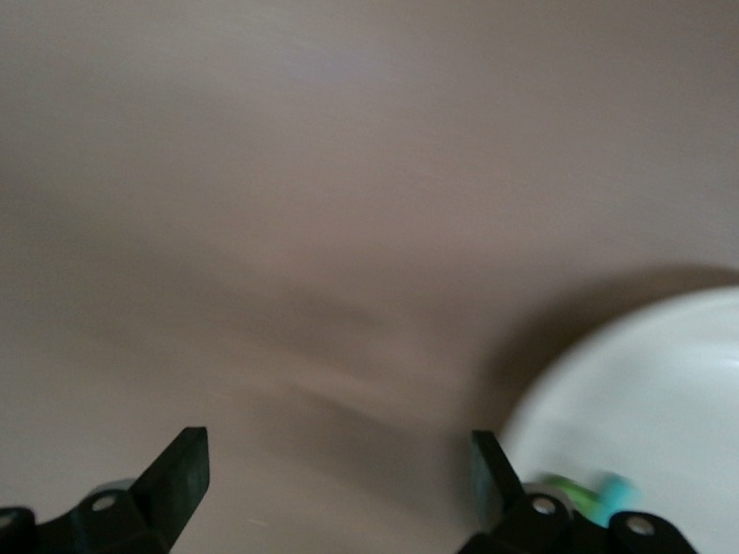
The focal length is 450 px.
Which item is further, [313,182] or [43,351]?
[43,351]

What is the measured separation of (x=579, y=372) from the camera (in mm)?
193

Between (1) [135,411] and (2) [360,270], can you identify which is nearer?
(2) [360,270]

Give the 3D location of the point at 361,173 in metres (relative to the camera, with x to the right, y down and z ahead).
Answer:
(-0.005, -0.046, 0.195)

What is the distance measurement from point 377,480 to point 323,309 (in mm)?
96

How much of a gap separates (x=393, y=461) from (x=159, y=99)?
0.20 meters

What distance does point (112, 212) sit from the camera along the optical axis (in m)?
0.21

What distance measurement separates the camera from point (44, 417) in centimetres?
23.9

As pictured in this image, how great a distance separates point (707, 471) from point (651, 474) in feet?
0.08

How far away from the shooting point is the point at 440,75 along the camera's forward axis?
0.601ft

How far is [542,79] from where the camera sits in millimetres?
181

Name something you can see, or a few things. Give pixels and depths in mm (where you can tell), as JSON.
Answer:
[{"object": "beige plate", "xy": [659, 392], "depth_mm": 201}, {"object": "green letter", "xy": [565, 488]}]

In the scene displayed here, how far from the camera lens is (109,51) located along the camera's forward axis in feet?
0.63

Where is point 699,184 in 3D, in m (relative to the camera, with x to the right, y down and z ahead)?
(0.137, -0.040, 0.185)

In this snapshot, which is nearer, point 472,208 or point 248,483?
point 472,208

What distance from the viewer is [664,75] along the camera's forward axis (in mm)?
177

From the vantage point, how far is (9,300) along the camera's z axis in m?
0.22

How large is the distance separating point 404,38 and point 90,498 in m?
0.19
